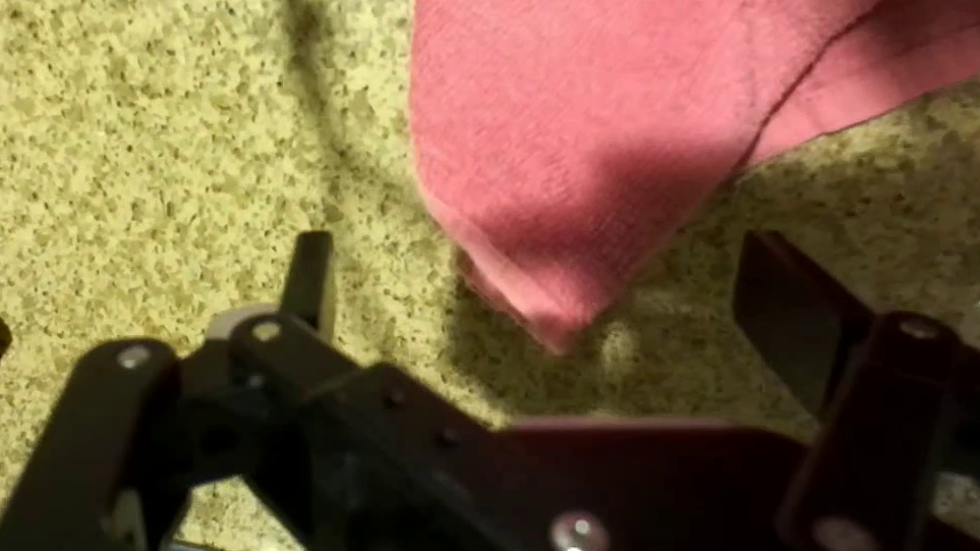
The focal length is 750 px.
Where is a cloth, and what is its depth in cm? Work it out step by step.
Location: (590, 46)
Edges: (411, 86), (942, 86)
Apparent span = 942 - 411 = 531 px
Real span ≈ 14.5 cm
Distance = focal length × real span / apparent span = 750 × 14.5 / 531 = 20.5 cm
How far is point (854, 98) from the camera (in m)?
0.206
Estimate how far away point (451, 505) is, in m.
0.075
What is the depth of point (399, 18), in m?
0.236
